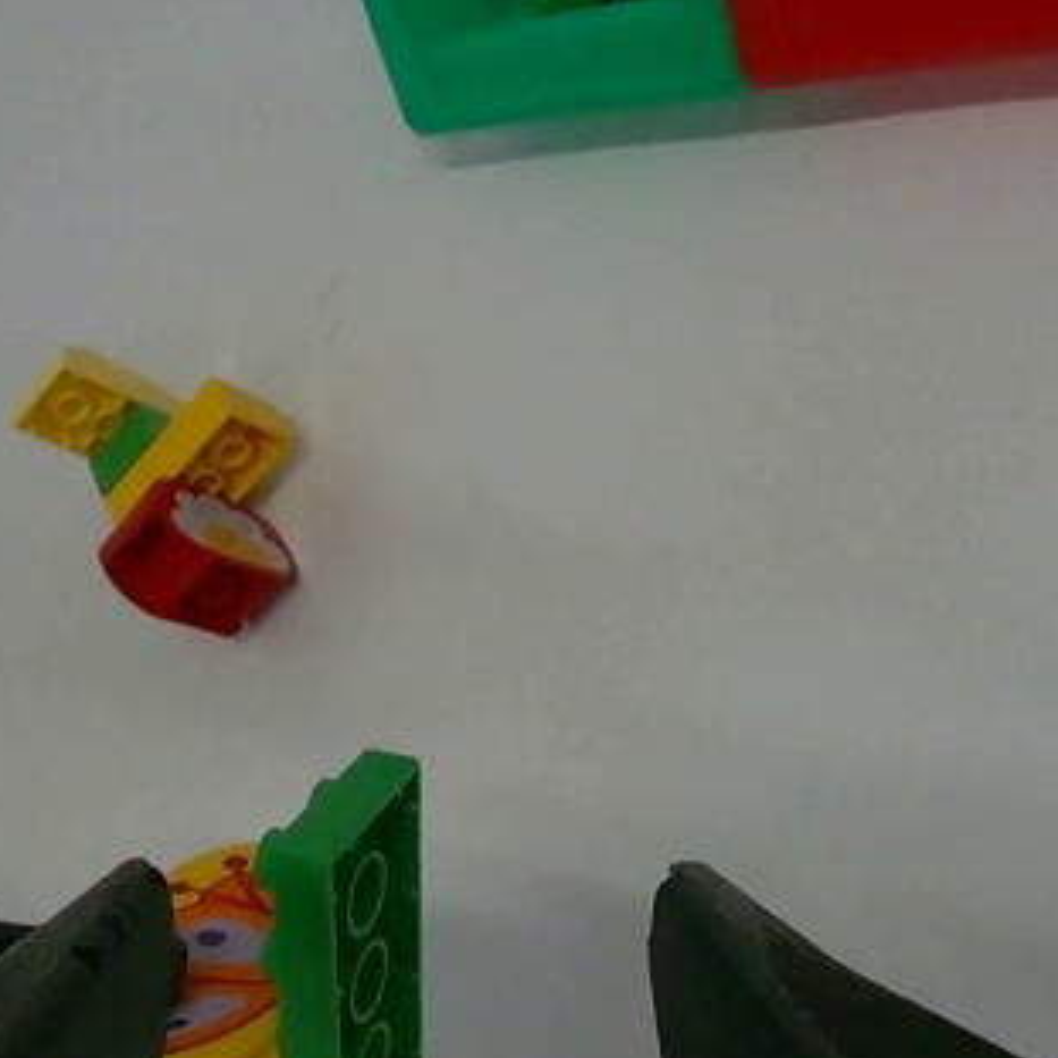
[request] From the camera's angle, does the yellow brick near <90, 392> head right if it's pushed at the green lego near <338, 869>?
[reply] Yes
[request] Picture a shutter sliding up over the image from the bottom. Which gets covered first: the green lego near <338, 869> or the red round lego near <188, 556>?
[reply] The green lego
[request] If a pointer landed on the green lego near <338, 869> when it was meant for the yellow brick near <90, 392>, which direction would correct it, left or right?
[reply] Left
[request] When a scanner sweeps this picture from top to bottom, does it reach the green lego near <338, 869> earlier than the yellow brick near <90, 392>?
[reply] No
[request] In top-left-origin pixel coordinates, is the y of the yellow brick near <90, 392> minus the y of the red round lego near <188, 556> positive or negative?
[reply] Negative
